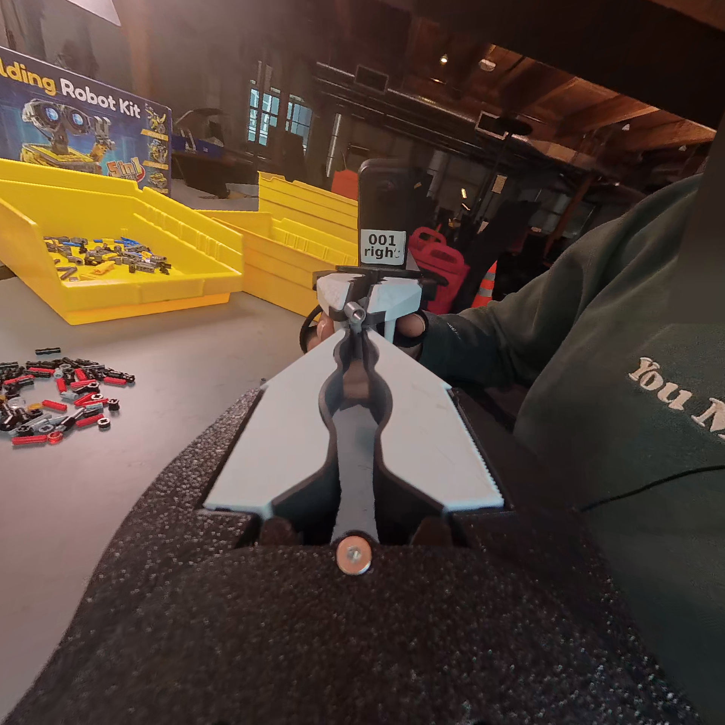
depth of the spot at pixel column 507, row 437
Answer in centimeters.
8.0 cm
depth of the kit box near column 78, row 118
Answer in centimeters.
44.9 cm
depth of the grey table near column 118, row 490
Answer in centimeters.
19.6 cm
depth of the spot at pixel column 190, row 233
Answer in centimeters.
47.2 cm
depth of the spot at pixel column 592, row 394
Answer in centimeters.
21.7 cm
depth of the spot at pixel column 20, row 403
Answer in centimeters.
22.2 cm
